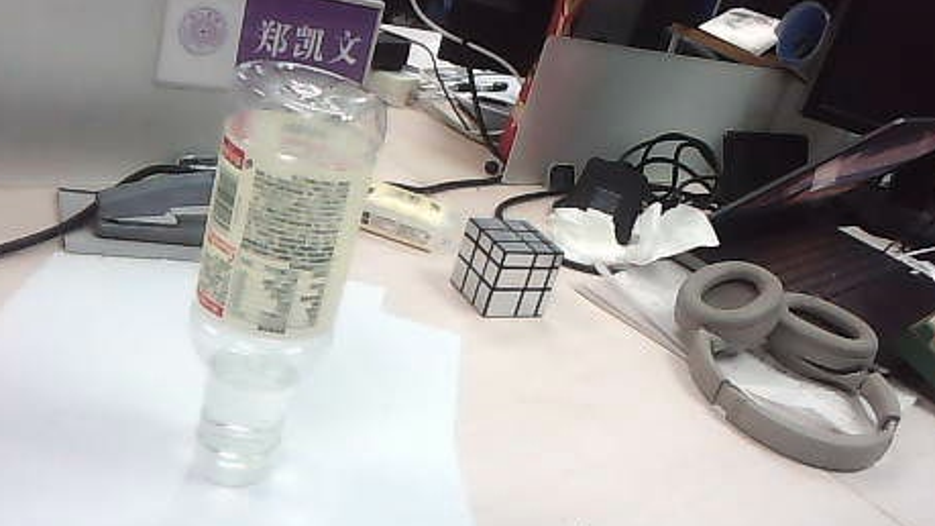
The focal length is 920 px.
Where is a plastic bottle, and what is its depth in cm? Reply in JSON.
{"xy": [271, 272], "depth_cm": 38.9}
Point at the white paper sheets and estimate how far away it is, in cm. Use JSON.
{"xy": [104, 512], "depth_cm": 41.5}
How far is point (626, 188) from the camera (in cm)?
101.4
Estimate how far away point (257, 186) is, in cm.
37.4
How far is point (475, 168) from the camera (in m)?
1.022
